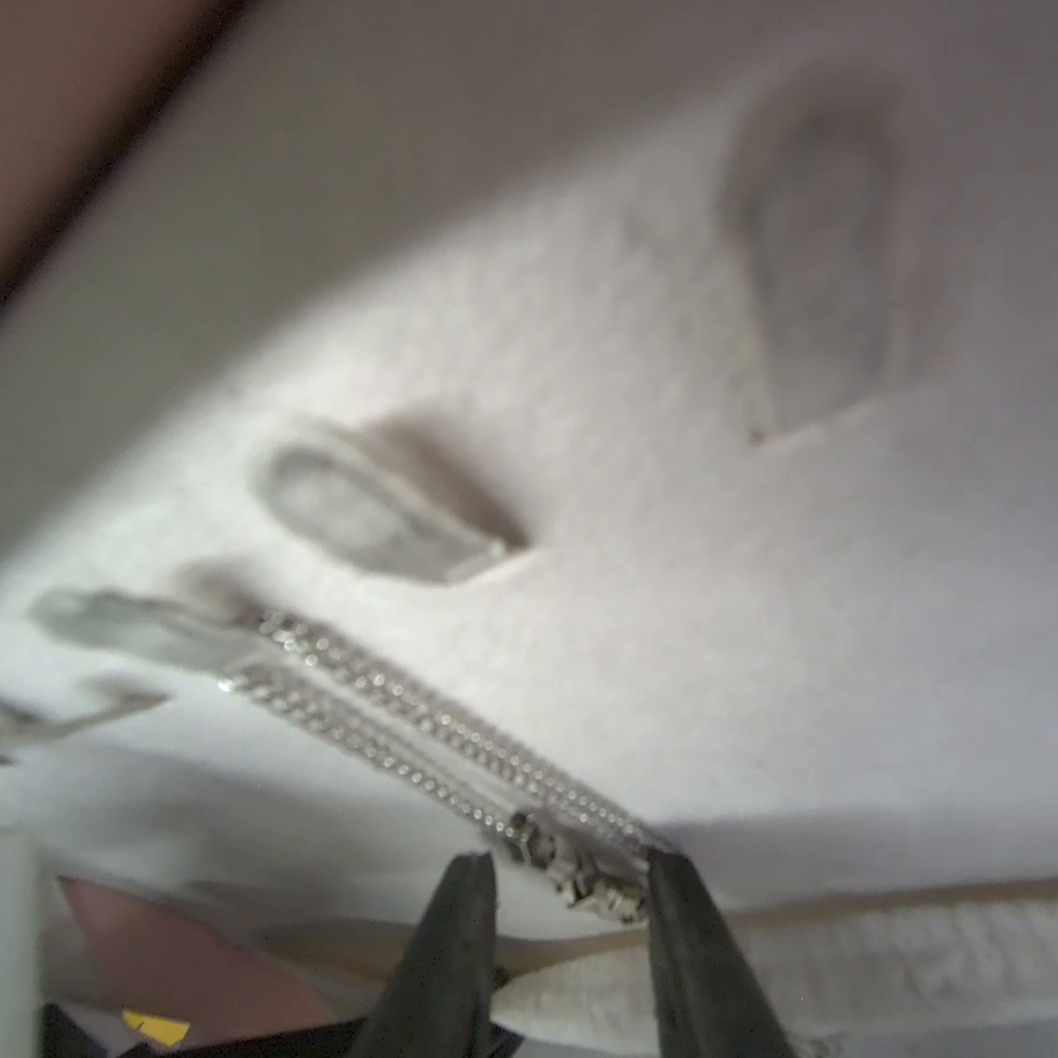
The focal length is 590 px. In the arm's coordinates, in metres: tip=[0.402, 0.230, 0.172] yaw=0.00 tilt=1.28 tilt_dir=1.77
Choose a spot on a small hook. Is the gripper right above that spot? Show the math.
Small hook: at (128, 627)
Spot straight below the gripper: (567, 878)
Gap right in the picture ≈ -0.017 m
Gap up in the picture ≈ 0.011 m
Picture right, in the arm's axes = (cos(yaw), sin(yaw)) = (cos(0.00), sin(0.00)) = (1.000, 0.000)
Picture up, in the arm's axes = (-sin(yaw), cos(yaw)) = (0.000, 1.000)
Move = gap right * picture right + gap up * picture up = -0.017 * (1.000, 0.000) + 0.011 * (0.000, 1.000) = (-0.017, 0.011) m
Goal = tip + move = (0.402, 0.230) + (-0.017, 0.011) = (0.385, 0.241) m
Distance to move = sqrt((-0.017)^2 + 0.011^2) = 0.02025 m
Lined up (within 0.02 m)? 0.02025 >= 0.02, so no
